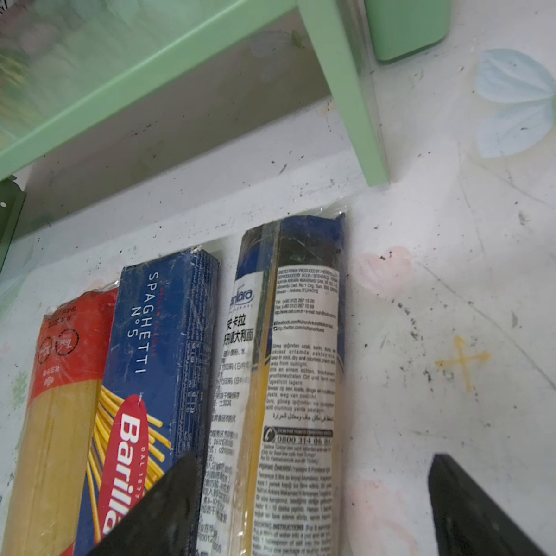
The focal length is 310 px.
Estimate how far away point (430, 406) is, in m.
0.159
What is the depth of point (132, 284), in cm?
23.1
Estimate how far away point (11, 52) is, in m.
0.130
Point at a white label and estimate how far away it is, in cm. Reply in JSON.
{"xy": [295, 489], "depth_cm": 14.3}
